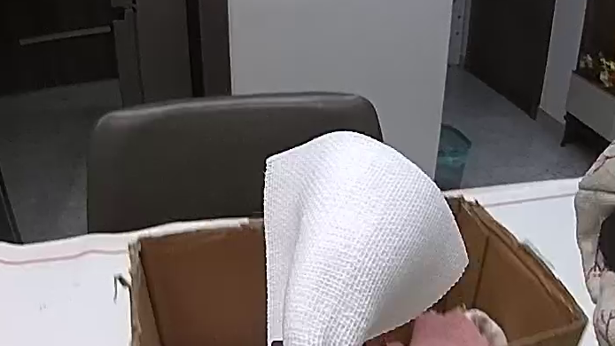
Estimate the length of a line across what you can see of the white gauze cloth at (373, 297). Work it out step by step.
Real span ~ 4.4 cm
Edge pixels: (267, 300), (441, 296)
Span in the image = sqrt((441 - 267)**2 + (300 - 296)**2) = 174 px
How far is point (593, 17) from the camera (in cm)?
223.1
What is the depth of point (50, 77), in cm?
298.5
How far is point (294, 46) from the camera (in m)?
1.329
